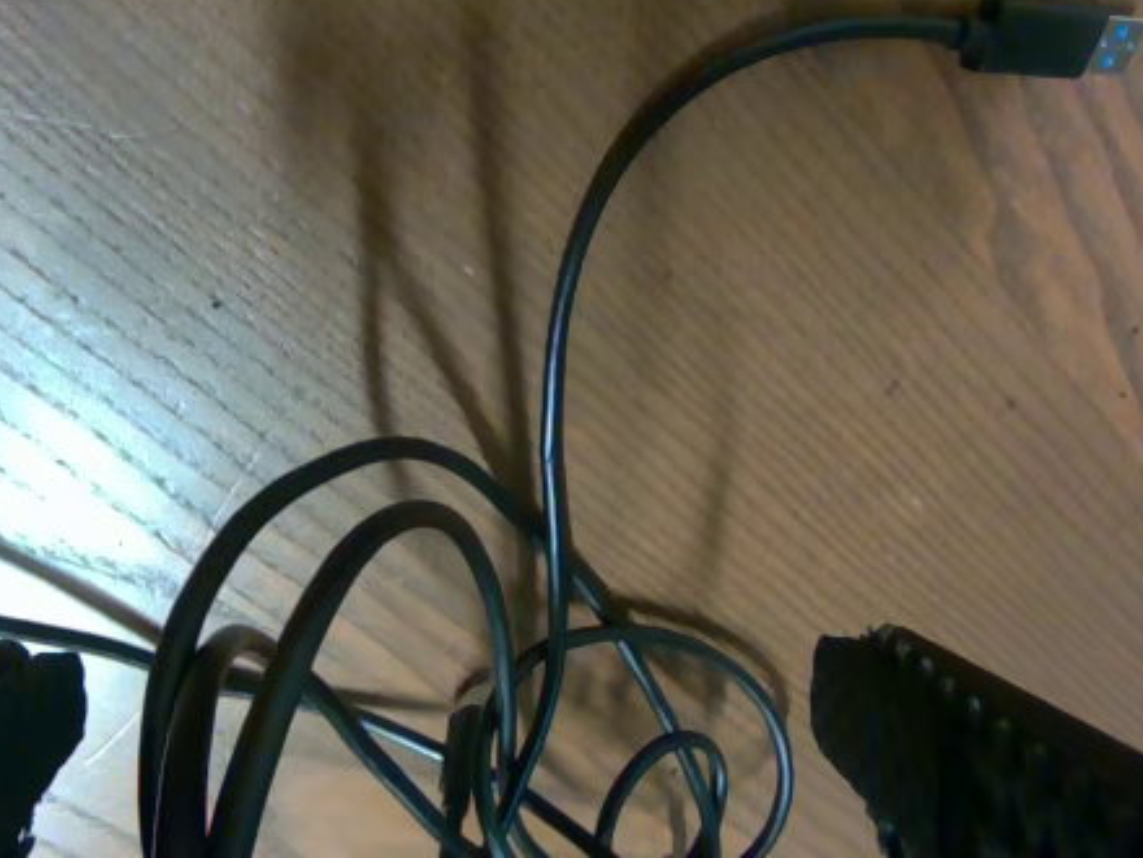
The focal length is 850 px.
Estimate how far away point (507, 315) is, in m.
0.19
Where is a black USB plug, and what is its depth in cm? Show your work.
Location: (1048, 40)
Endpoints: (1050, 77), (1056, 4)
Size in pixels = sqrt((1056 - 1050)**2 + (77 - 4)**2) = 73 px
Real size ~ 1.5 cm
Distance = focal length * real size / size in pixels = 850 * 1.5 / 73 = 17.5 cm
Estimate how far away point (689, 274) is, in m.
0.19
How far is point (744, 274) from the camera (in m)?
0.20
